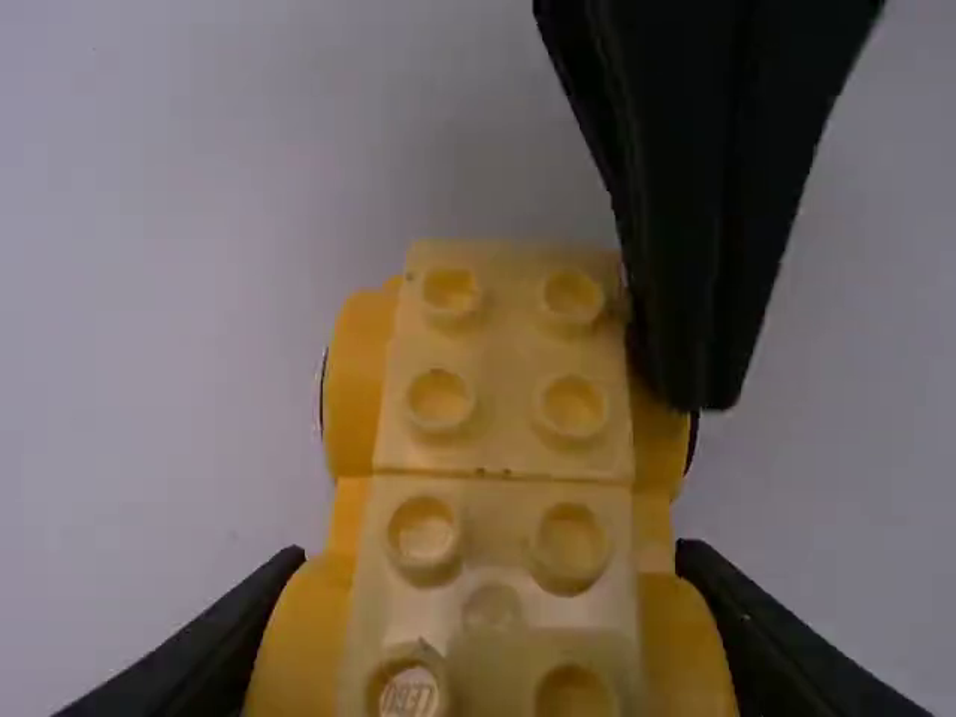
The real-world width of the pale yellow studded block located at x=505, y=380 is close to 1.2 inches.
The camera sees the pale yellow studded block located at x=505, y=380 at a depth of 2.9 inches.
